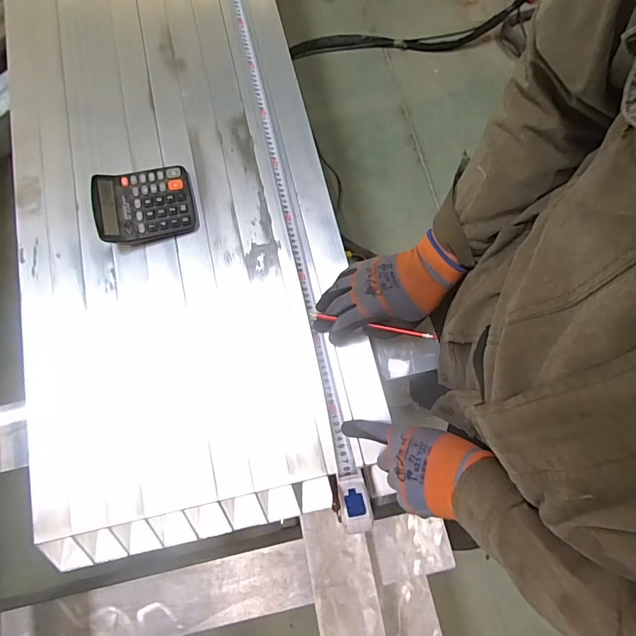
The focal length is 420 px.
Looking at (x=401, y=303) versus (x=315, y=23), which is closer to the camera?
(x=401, y=303)

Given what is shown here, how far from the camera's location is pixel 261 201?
2.143ft

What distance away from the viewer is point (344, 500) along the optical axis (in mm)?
537

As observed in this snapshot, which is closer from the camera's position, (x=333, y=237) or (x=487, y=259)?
(x=487, y=259)

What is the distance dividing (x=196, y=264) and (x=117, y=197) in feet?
0.524

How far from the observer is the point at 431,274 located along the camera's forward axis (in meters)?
0.514

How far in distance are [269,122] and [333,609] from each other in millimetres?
788

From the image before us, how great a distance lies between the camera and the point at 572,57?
32.8 cm

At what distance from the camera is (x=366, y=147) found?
5.037 ft

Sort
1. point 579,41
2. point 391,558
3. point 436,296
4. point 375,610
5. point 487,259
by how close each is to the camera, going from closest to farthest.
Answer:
point 579,41, point 487,259, point 436,296, point 375,610, point 391,558

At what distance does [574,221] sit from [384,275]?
287 mm

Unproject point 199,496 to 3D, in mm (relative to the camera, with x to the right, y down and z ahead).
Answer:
(-160, 241, 561)

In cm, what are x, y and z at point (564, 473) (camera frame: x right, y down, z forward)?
(15.4, 9.7, 26.6)

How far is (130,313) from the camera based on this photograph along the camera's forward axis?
2.134 ft

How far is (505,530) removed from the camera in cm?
38.6

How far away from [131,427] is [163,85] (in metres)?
0.575

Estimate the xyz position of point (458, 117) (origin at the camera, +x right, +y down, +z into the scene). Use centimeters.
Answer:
(51.2, -73.4, 151.2)

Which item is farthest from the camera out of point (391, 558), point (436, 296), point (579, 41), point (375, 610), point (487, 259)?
point (391, 558)

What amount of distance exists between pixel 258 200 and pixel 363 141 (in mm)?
1044

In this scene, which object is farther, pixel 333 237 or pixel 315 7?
pixel 315 7

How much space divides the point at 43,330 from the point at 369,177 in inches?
46.99

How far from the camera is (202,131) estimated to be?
0.688 metres

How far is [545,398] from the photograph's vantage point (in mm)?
260
